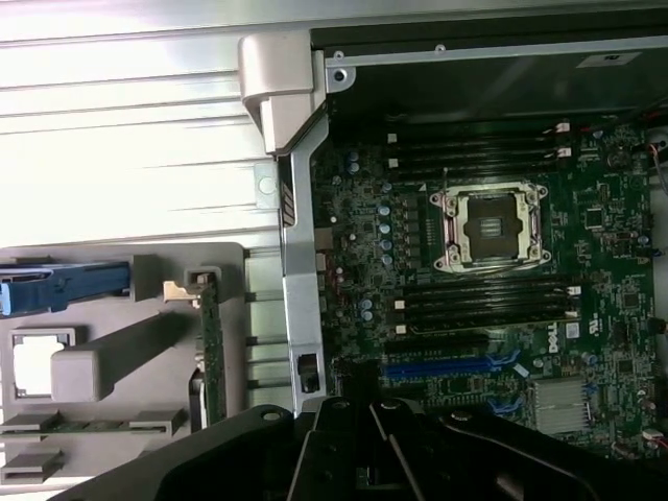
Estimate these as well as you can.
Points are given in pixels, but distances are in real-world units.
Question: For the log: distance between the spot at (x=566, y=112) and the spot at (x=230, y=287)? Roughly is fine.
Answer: ~12 inches

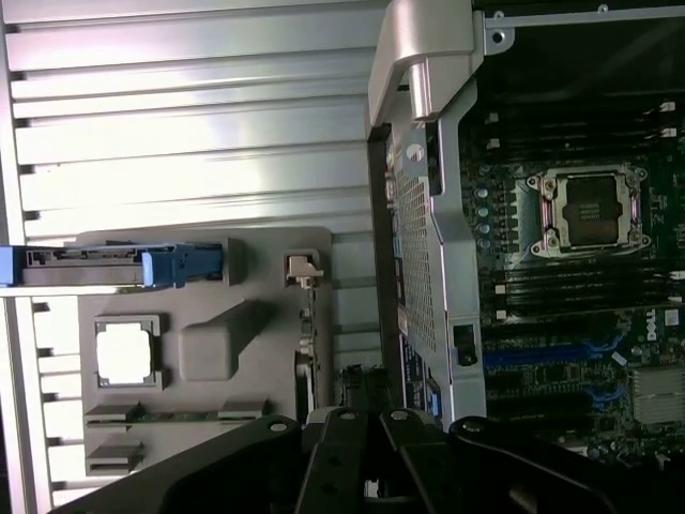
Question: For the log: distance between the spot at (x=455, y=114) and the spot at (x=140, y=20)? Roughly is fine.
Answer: ~12 inches

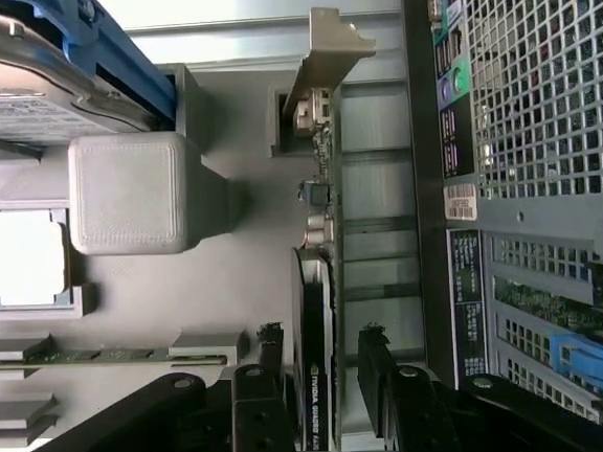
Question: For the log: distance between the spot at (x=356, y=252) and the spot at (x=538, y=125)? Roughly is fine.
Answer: ~5 inches

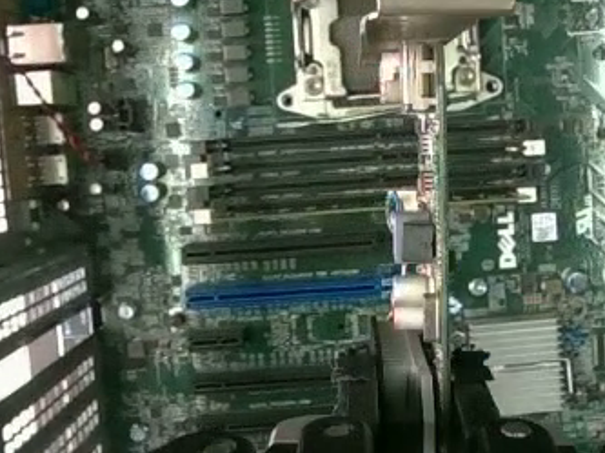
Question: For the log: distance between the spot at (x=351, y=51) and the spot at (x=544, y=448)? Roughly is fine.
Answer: ~9 inches

